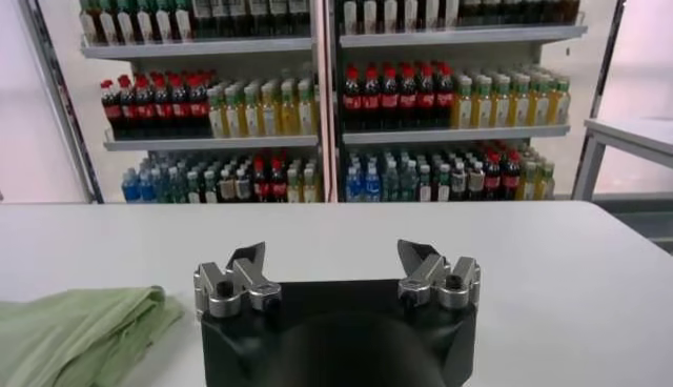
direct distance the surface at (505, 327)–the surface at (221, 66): 162 cm
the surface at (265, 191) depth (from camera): 148 cm
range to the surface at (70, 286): 42 cm
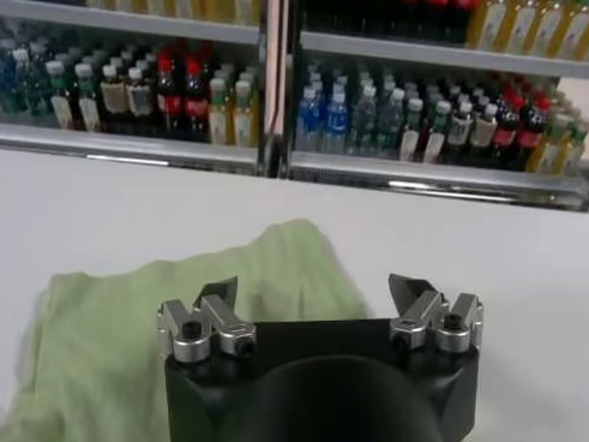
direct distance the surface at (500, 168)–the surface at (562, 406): 112 cm
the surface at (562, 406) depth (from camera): 19 cm
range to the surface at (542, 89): 123 cm
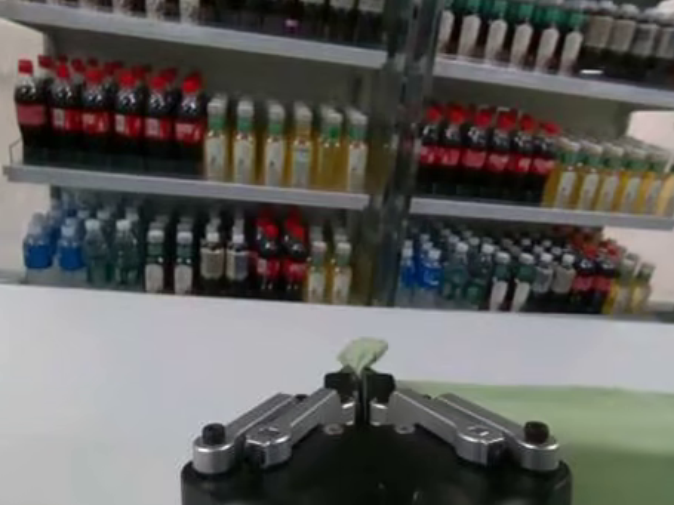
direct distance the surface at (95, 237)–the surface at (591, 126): 164 cm
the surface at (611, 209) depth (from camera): 147 cm
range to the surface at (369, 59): 122 cm
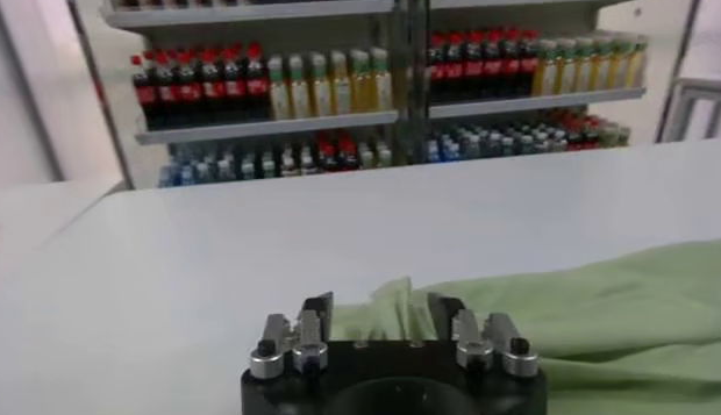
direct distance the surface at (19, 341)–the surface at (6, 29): 209 cm
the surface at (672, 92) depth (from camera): 137 cm
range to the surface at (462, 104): 137 cm
